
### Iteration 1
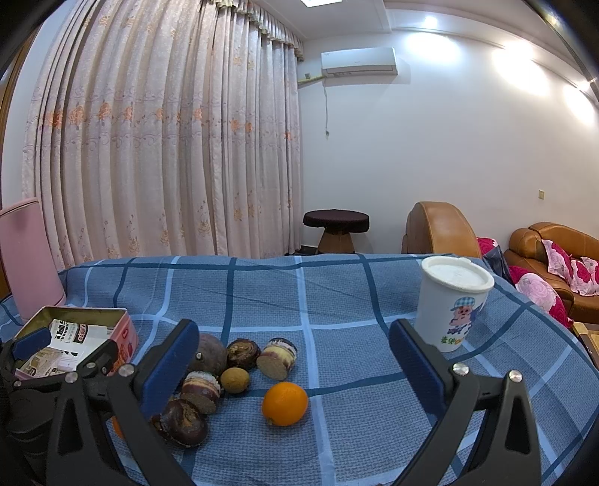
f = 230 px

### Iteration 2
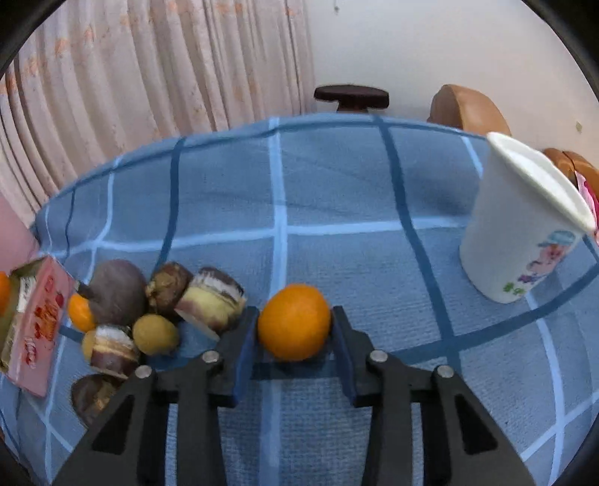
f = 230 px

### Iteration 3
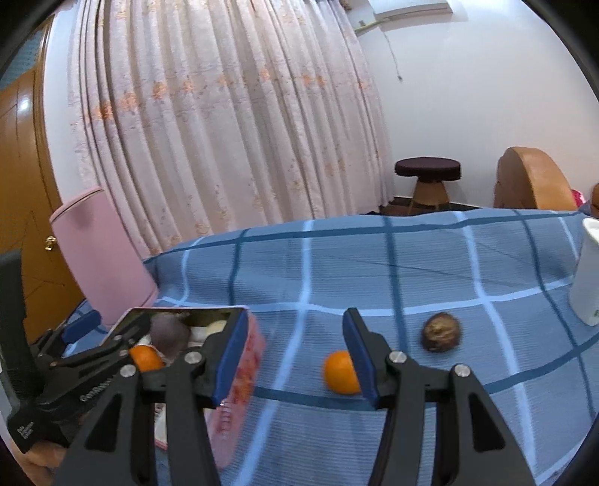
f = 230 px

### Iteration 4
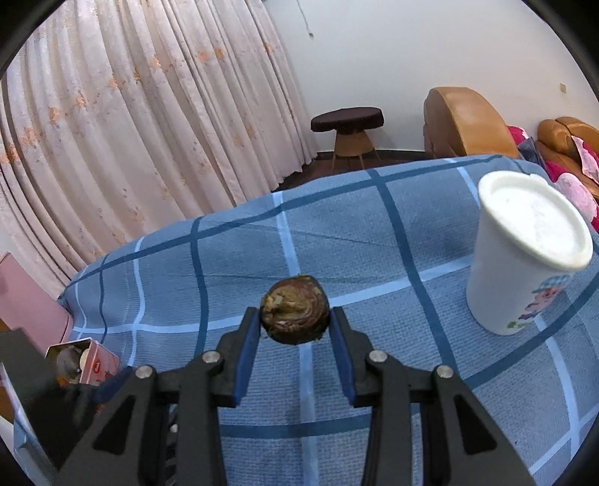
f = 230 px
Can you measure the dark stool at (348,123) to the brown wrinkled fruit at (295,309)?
1.817 meters
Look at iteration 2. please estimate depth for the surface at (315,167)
0.186 meters
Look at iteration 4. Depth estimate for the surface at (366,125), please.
1.522 meters
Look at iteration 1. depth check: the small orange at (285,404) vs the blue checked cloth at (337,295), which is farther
The blue checked cloth
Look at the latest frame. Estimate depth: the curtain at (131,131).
0.800 meters
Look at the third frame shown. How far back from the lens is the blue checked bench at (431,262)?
0.231 meters
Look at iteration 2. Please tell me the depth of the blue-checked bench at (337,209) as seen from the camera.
0.184 meters
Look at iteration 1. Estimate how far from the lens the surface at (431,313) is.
0.222 meters
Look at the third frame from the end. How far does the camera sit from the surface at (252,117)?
1.439 meters
